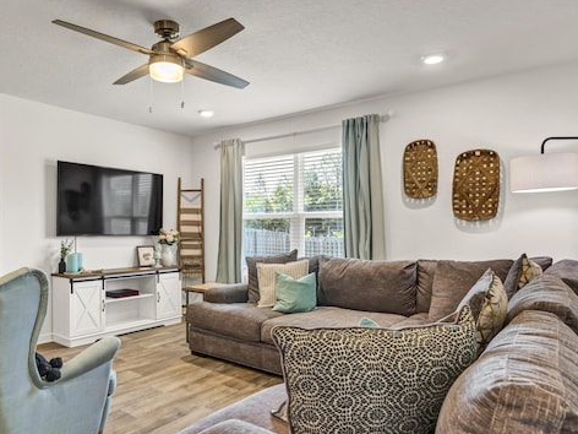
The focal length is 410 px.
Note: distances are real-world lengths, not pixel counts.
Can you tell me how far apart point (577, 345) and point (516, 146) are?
2981mm

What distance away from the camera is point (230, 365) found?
11.5 ft

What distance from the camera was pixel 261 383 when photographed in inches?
123

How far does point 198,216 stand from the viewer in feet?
18.8

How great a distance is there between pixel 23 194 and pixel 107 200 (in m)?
0.89

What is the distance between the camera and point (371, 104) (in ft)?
14.5

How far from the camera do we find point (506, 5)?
2570 mm

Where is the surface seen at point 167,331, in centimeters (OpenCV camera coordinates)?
(-146, 137, 471)

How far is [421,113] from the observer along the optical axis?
4.13 meters

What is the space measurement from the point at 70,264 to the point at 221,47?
2821 millimetres

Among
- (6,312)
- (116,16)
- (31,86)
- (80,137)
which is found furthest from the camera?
(80,137)

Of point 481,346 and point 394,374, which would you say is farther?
point 481,346

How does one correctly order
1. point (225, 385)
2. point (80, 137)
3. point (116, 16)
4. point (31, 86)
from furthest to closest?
point (80, 137)
point (31, 86)
point (225, 385)
point (116, 16)

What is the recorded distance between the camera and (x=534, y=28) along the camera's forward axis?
9.46 feet

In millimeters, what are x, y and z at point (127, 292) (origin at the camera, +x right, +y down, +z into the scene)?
(-1920, 897, 4683)

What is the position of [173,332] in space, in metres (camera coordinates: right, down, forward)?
(-1.37, 1.36, 4.65)

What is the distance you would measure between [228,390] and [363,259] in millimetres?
1942

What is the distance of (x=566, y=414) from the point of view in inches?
27.2

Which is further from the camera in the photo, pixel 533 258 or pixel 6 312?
pixel 533 258

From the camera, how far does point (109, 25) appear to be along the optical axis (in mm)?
2650

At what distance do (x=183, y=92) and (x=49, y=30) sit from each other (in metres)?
1.44

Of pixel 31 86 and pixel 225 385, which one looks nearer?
pixel 225 385

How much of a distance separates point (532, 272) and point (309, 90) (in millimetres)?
2535
